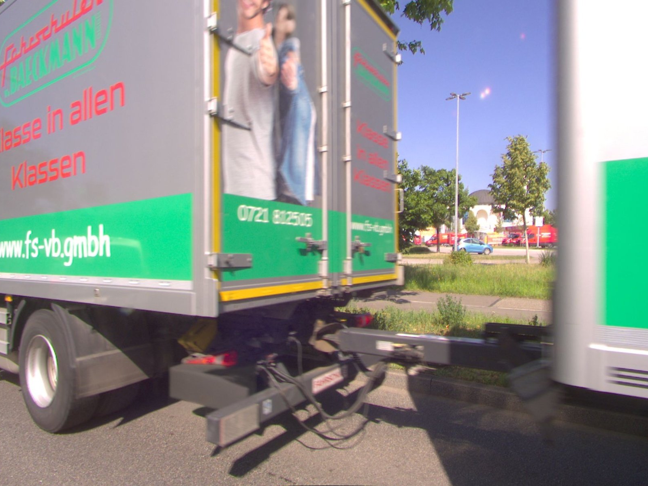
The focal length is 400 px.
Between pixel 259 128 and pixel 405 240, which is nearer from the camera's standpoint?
pixel 259 128

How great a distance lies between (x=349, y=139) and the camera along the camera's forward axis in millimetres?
3138

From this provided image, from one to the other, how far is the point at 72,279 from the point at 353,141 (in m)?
2.38

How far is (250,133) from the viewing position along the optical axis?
2.21 meters

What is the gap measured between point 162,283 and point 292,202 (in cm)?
90

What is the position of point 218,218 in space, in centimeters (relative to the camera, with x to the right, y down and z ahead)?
(-56, -13, 212)

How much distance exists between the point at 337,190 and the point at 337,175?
112mm

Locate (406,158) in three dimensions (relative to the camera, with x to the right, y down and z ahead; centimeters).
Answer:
(84, -82, 405)

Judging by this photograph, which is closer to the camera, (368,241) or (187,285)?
(187,285)

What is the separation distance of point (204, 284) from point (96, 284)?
1.14 metres

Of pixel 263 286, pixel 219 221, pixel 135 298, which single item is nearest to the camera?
pixel 219 221

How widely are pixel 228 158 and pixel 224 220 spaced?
30 centimetres

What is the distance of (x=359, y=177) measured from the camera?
3.22 m

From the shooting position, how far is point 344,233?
307 cm

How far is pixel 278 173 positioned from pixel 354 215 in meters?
0.99

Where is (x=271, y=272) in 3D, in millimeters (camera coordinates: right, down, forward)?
(-310, 167, 2364)

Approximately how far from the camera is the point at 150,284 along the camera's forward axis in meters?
2.41

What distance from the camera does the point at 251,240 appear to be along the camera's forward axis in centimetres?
224

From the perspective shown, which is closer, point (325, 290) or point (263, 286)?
point (263, 286)

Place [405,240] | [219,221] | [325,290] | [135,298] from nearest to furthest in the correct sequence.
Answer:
1. [219,221]
2. [325,290]
3. [405,240]
4. [135,298]

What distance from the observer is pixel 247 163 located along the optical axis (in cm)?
221

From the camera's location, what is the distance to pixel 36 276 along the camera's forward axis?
340 centimetres

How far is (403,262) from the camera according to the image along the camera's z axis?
393 centimetres
